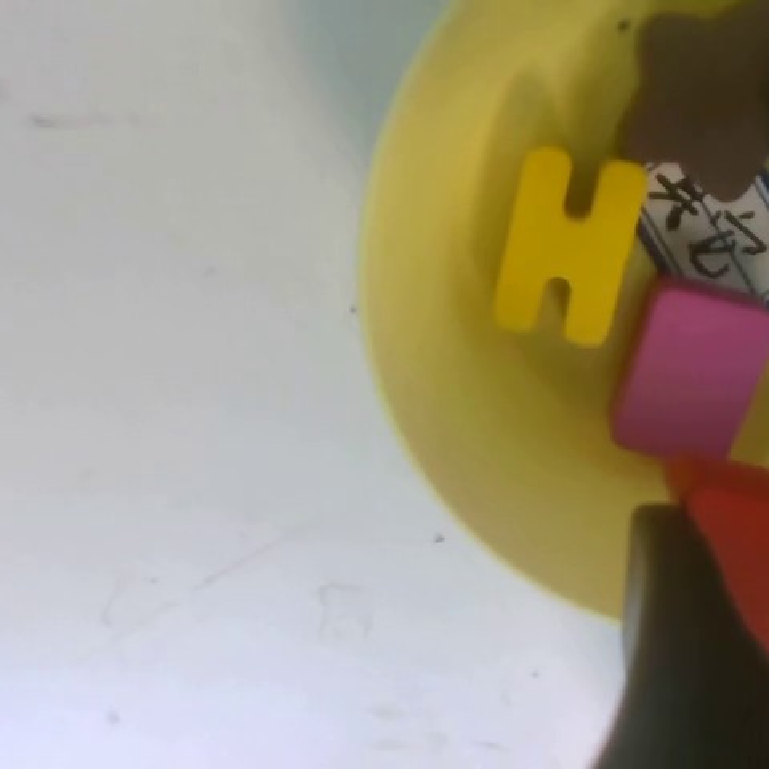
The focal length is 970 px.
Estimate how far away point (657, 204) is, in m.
0.181
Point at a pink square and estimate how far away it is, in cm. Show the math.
Location: (707, 337)
Edges: (663, 455), (723, 290)
Apparent span = sqrt((723 - 663)**2 + (455 - 290)**2) = 176 px
Real span ~ 3.3 cm
Depth = focal length * real span / apparent span = 970 * 3.3 / 176 = 18.2 cm
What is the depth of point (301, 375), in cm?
20.3
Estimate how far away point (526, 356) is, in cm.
18.7
